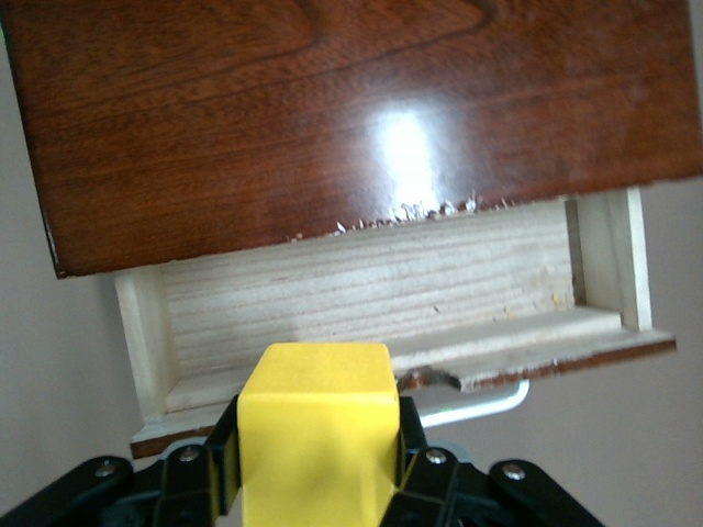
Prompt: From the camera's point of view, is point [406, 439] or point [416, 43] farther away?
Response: Point [416, 43].

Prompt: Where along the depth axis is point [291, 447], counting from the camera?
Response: The camera is 0.138 m from point [291, 447].

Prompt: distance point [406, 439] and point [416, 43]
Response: My estimate is 0.187 m.

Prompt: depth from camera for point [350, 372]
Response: Roughly 0.155 m.

